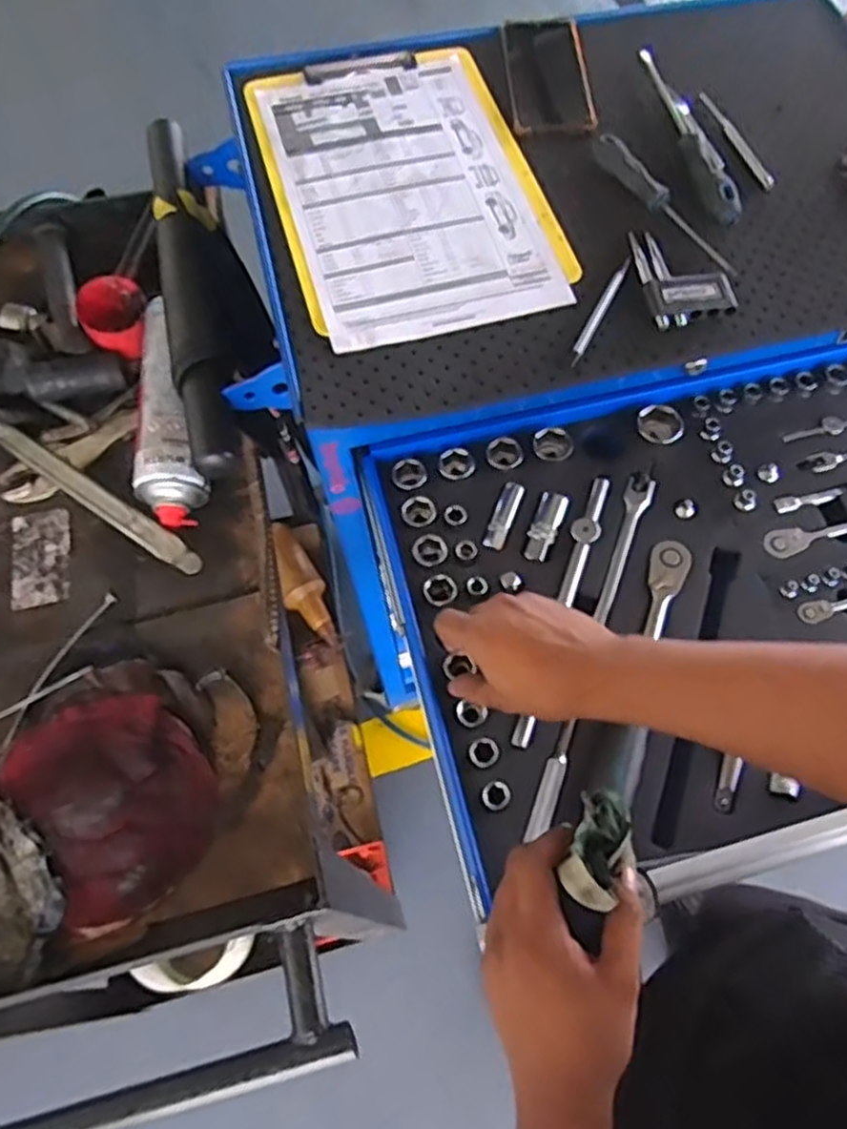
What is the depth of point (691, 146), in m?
0.731
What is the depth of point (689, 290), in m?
0.661
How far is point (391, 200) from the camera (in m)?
0.710
